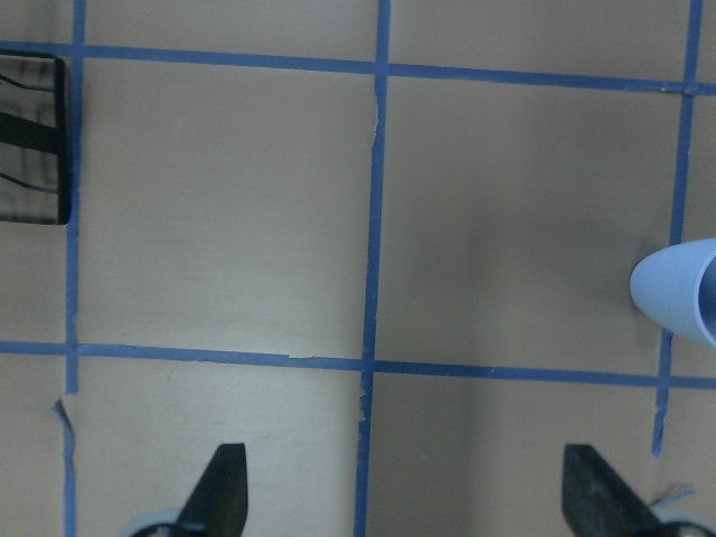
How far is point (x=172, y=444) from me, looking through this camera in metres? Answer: 0.427 metres.
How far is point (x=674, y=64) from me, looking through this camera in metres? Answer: 0.411 metres.
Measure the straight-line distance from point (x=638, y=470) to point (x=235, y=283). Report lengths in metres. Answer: 0.365 metres.
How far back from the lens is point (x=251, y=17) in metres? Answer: 0.409 metres.
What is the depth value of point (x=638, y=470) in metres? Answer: 0.427 metres.
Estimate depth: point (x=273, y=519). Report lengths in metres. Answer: 0.431 metres.
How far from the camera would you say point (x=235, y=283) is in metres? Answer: 0.421 metres.
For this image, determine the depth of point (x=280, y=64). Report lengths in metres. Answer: 0.411 metres.
